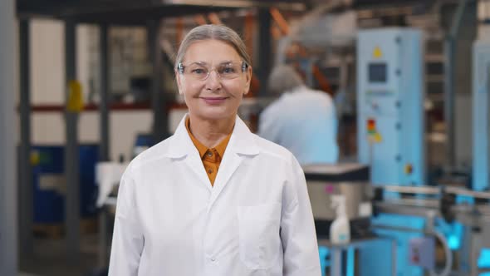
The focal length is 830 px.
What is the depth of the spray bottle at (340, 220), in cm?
456.2
